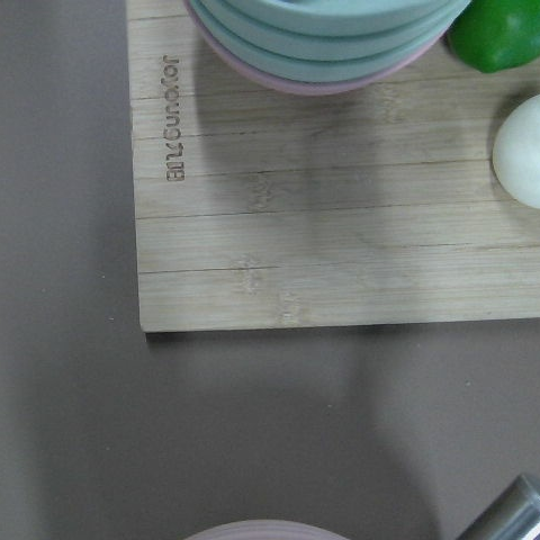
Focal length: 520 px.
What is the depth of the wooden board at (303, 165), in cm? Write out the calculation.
Physical span ≈ 19.4 cm
Endpoints: (134, 165), (489, 165)
Span in pixels = 489 − 134 = 355 px
Depth = focal length × physical span ÷ span in pixels = 520 × 19.4 ÷ 355 = 28.4 cm
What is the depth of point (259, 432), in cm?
30.2
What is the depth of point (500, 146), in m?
0.27
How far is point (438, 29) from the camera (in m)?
0.20
